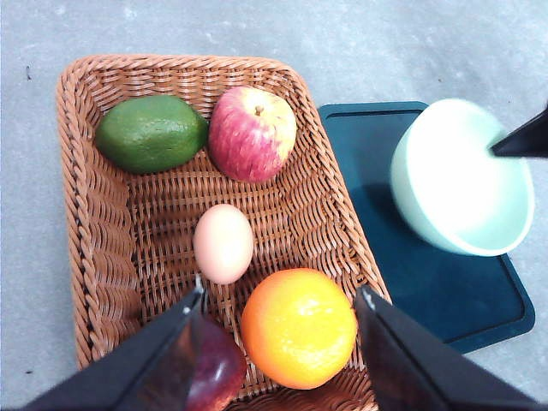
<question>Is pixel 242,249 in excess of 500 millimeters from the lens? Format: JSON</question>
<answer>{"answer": false}</answer>
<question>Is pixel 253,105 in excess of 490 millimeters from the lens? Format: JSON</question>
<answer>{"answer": false}</answer>
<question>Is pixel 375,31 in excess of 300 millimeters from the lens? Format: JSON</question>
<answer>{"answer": true}</answer>
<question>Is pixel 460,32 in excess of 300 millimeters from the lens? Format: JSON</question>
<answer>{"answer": true}</answer>
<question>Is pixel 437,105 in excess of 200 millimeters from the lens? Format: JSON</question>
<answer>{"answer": true}</answer>
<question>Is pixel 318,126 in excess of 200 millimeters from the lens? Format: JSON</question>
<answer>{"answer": true}</answer>
